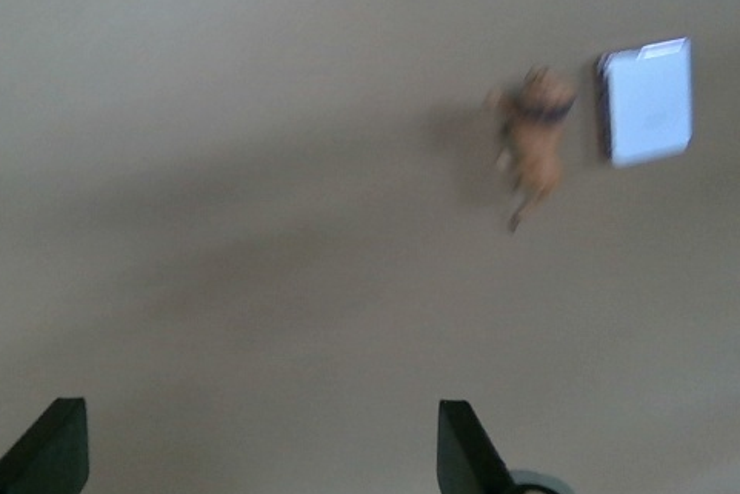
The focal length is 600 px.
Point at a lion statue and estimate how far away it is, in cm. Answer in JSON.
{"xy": [534, 142], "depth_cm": 46.5}
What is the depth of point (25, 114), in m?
0.396
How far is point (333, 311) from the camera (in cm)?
46.6
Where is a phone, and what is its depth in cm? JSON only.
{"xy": [648, 102], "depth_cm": 46.1}
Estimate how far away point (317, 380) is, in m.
0.475
